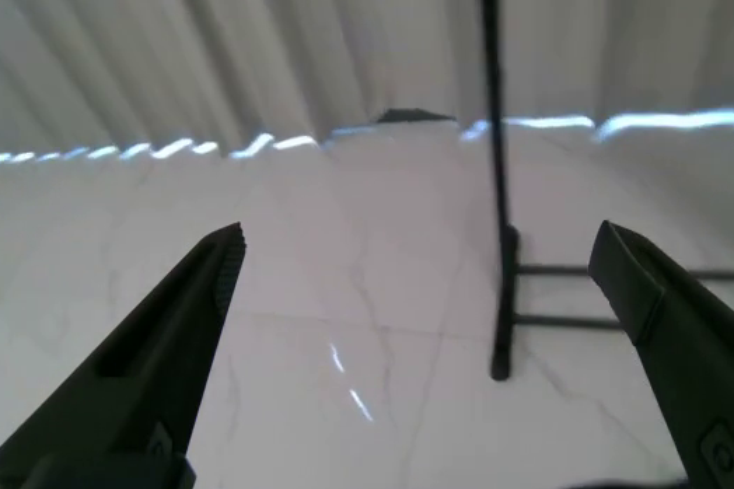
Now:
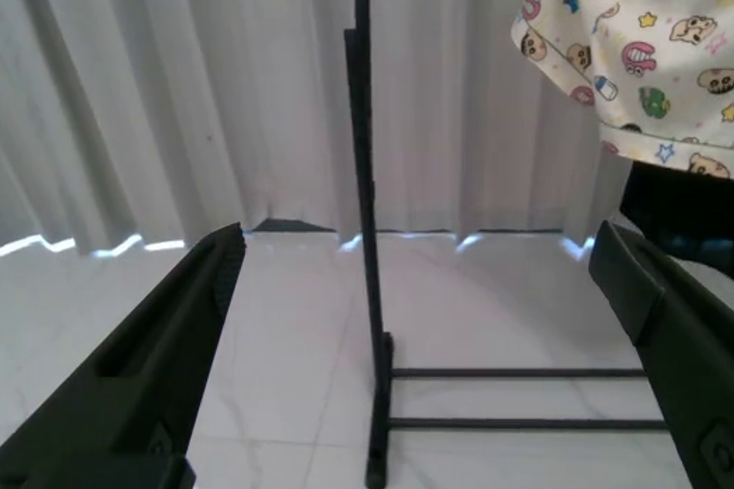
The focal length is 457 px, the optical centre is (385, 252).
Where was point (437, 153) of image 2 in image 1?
[577, 20]
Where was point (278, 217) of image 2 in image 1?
[397, 107]
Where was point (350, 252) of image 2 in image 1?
[474, 142]
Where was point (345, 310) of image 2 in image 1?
[469, 204]
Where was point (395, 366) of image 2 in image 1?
[521, 262]
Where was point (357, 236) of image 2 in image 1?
[481, 125]
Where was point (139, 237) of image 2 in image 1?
[269, 136]
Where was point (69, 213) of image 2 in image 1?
[207, 118]
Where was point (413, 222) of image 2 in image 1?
[545, 107]
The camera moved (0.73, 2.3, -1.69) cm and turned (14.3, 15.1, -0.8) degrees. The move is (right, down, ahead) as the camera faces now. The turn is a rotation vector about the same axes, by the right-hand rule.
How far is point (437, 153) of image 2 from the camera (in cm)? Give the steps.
Match in image 1: (577, 20)
Lens distortion: small
Corrected for the turn = (577, 20) rotated by (-14.3, -15.1, 0.8) degrees = (438, 162)
Parallax in y = 162 − 153 = 9 px, too small to triangulate
Depth ≈ 147.4 cm
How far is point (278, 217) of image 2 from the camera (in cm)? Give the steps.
Match in image 1: (397, 107)
Lens distortion: small
Corrected for the turn = (397, 107) rotated by (-14.3, -15.1, 0.8) degrees = (277, 223)
Parallax in y = 223 − 217 = 6 px, too small to triangulate
Depth ≈ 167.4 cm
